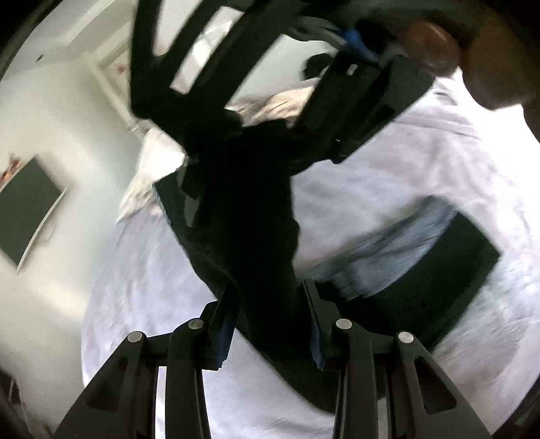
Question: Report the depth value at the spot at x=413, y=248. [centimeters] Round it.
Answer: 23 cm

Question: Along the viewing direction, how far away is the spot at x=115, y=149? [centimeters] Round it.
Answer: 137 cm

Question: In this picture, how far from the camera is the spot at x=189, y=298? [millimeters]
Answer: 364 mm

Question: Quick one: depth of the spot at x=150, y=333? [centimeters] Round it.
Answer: 34 cm

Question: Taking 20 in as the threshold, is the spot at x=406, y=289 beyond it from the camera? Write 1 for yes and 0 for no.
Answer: 0

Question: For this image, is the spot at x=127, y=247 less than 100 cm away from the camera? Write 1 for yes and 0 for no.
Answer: 1

